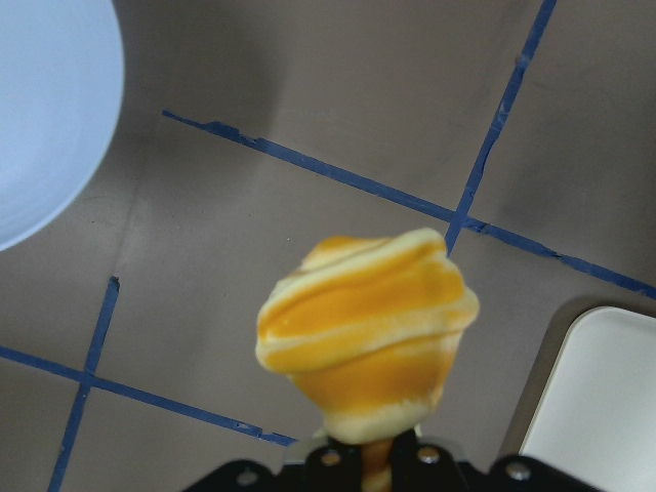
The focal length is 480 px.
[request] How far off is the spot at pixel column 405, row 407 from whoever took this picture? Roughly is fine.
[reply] 0.12 m
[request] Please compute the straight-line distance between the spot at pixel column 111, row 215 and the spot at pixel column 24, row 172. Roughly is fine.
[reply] 0.07 m
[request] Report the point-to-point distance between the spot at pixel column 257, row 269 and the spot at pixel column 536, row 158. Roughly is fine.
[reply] 0.24 m
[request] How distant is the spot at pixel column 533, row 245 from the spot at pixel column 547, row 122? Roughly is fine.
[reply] 0.10 m
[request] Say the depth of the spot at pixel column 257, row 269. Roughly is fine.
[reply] 0.39 m
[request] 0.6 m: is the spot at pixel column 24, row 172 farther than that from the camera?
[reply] no
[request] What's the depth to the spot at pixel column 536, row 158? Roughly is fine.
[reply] 0.39 m
